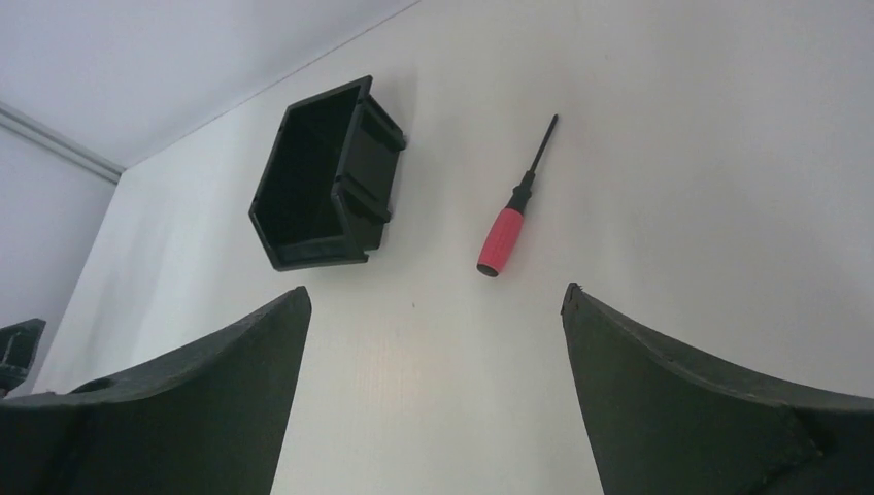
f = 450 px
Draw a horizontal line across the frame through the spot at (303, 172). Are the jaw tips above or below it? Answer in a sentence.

In the frame, the jaw tips are below the spot at (303, 172).

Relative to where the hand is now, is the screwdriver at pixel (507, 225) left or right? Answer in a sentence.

For alignment with the screwdriver at pixel (507, 225), the direction of travel is right.

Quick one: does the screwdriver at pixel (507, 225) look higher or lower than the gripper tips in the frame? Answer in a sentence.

The screwdriver at pixel (507, 225) is higher in the frame.

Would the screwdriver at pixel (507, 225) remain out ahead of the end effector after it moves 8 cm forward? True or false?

true

